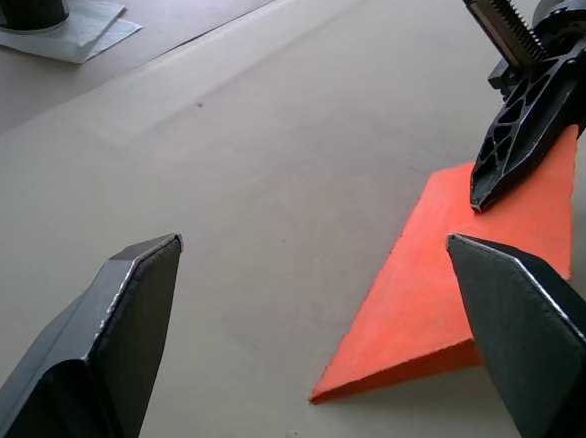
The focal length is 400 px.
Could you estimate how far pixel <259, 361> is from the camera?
About 5.7 in.
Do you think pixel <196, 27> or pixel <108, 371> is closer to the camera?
Pixel <108, 371>.
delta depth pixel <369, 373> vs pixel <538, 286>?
About 2.9 in.
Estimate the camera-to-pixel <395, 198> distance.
About 8.3 in.
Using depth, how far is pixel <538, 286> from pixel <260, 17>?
About 13.1 in.
